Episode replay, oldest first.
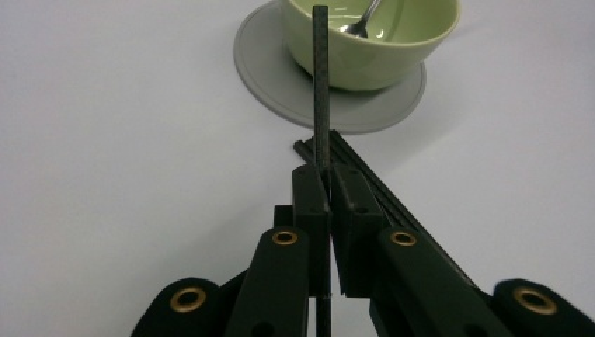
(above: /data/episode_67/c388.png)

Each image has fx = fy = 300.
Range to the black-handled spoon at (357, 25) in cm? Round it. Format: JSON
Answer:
{"estimate_cm": 22}
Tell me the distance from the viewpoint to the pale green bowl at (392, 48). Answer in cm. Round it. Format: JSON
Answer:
{"estimate_cm": 17}
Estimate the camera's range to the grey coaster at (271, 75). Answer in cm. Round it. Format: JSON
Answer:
{"estimate_cm": 23}
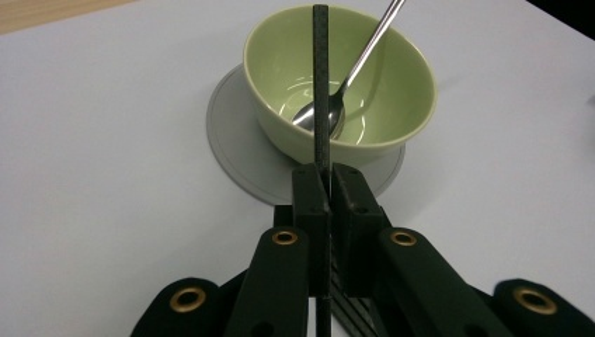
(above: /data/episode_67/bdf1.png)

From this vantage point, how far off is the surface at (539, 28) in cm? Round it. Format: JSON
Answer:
{"estimate_cm": 38}
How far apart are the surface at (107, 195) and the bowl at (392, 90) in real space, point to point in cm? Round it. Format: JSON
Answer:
{"estimate_cm": 21}
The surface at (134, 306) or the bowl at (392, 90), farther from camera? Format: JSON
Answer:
{"estimate": "bowl at (392, 90)"}
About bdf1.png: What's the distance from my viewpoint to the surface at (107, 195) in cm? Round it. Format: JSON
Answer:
{"estimate_cm": 19}
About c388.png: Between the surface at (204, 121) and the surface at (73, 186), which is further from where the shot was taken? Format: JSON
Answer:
{"estimate": "surface at (204, 121)"}
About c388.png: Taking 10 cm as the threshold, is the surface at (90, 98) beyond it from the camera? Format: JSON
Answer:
{"estimate": true}
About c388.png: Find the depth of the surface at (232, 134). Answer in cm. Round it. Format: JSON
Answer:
{"estimate_cm": 20}
